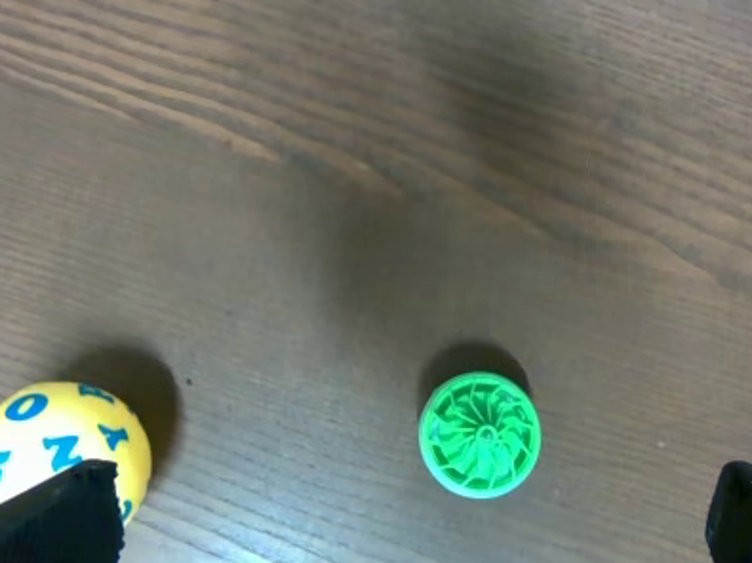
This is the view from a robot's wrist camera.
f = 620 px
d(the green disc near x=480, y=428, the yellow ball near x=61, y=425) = 159 millimetres
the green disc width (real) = 50 millimetres
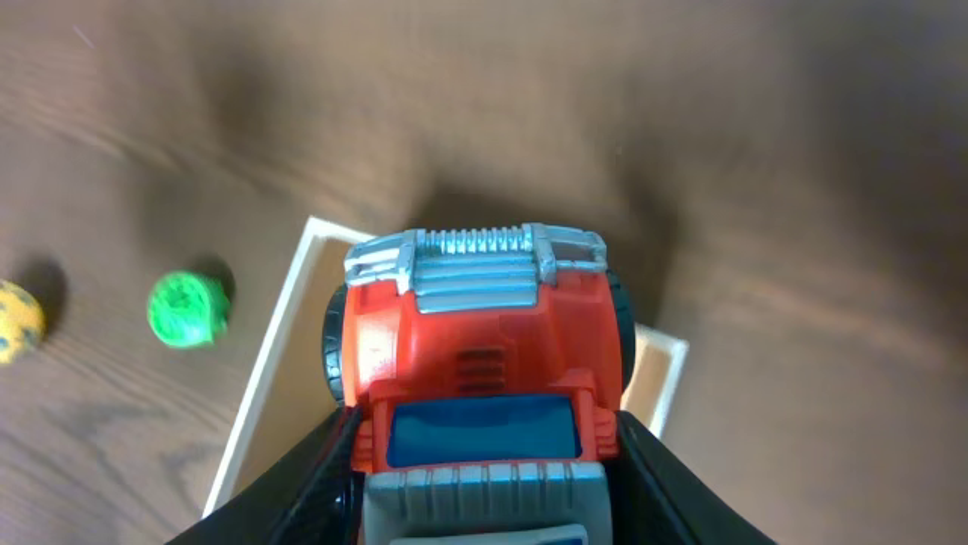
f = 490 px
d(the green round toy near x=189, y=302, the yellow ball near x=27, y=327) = 149 millimetres
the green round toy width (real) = 55 millimetres
